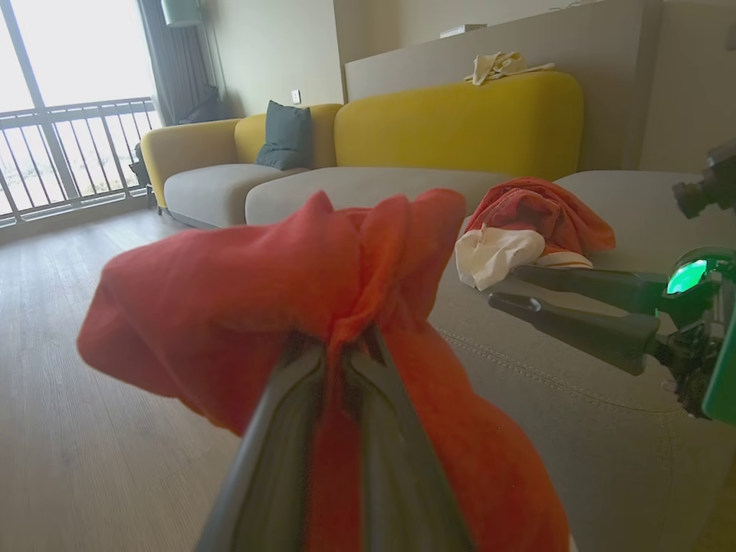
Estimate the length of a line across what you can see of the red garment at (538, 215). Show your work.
True size ≈ 19.1 cm
Edges: (483, 199), (614, 239)
Size in pixels = √((614 - 483)² + (239 - 199)²) = 137 px
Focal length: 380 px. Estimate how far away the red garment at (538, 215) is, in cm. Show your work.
Depth = focal length × true size / size in pixels = 380 × 19.1 / 137 = 53.0 cm
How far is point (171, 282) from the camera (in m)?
0.092
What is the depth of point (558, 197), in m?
0.536
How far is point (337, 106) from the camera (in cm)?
189.9
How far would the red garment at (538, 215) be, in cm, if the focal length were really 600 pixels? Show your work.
Depth = focal length × true size / size in pixels = 600 × 19.1 / 137 = 83.6 cm
